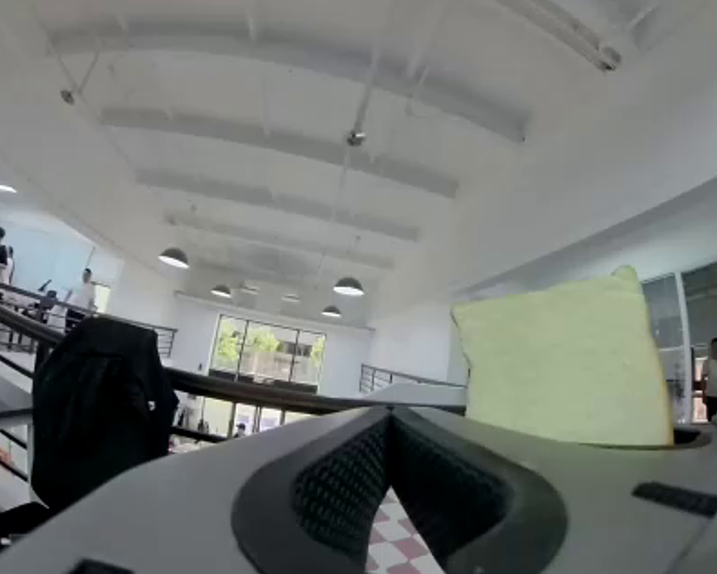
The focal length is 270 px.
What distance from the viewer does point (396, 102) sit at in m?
2.497

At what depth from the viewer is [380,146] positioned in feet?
10.478

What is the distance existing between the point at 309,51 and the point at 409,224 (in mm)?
3199

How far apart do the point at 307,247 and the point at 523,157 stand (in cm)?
424.5

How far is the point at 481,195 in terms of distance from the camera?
124.79 inches

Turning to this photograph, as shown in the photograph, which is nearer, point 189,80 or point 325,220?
point 189,80

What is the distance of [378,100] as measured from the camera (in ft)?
8.246

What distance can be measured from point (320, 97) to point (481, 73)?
167.5cm

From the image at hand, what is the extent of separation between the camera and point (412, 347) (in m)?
4.677

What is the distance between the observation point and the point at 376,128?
2910 millimetres

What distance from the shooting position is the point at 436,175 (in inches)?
138.34

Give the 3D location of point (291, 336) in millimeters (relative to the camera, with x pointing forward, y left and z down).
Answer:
(6624, 1645, 1219)

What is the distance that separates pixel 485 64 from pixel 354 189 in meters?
2.546

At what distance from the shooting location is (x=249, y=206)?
4.633m

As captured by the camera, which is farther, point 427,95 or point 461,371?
point 461,371

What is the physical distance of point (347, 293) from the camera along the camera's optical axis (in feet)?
15.046

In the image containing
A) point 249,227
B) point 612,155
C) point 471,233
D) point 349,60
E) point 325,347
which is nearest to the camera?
point 612,155

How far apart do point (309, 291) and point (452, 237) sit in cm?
409.0

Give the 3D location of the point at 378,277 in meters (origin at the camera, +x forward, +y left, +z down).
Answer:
(6.331, -0.460, -0.232)

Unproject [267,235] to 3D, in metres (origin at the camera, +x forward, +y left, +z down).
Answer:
(5.476, 1.865, -1.047)

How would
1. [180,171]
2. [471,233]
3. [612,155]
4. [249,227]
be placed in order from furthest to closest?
1. [249,227]
2. [180,171]
3. [471,233]
4. [612,155]

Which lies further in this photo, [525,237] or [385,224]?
[385,224]

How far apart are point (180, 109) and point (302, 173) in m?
1.905
